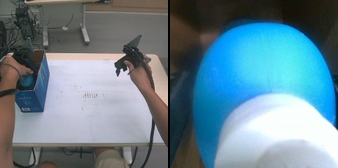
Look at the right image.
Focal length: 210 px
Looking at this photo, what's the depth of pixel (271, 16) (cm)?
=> 22.5 centimetres, roughly.
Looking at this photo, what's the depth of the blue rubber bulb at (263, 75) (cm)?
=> 6.2 centimetres, roughly.
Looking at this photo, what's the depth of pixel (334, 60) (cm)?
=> 12.0 centimetres, roughly.
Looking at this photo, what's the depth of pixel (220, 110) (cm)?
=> 6.2 centimetres, roughly.
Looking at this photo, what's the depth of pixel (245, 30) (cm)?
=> 6.8 centimetres, roughly.
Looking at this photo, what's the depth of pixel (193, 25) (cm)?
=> 19.5 centimetres, roughly.
